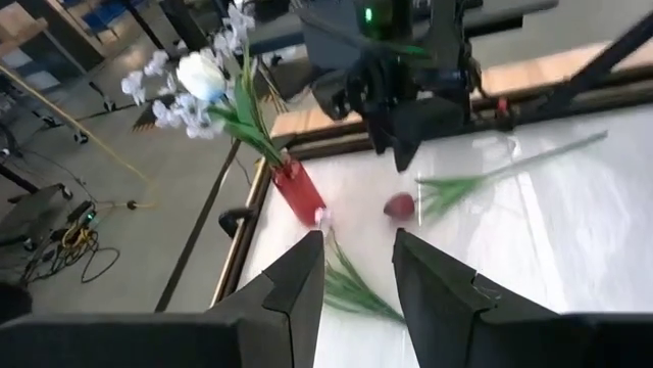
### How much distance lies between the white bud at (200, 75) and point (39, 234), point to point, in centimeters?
308.5 cm

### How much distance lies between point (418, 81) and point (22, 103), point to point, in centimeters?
513.2 cm

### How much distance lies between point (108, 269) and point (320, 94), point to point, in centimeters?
222.8 cm

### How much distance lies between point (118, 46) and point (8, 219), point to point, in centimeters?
337.4 cm

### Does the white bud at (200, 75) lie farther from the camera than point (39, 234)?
no

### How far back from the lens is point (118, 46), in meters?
4.957 m

